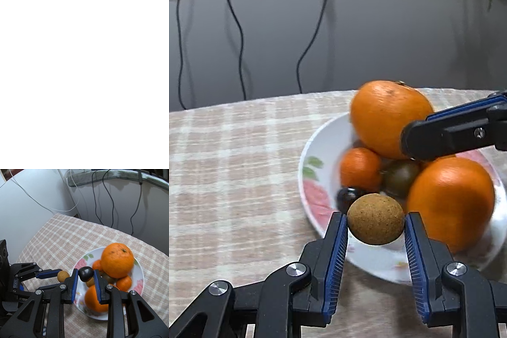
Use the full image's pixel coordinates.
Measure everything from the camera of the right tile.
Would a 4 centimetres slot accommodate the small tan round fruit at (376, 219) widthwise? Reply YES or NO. YES
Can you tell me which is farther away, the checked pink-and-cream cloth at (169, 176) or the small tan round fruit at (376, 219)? the checked pink-and-cream cloth
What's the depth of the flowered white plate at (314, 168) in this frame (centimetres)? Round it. ~20 centimetres
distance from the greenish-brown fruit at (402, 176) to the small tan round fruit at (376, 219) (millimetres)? ~99 millimetres
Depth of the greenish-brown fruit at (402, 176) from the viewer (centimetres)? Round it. ~21 centimetres
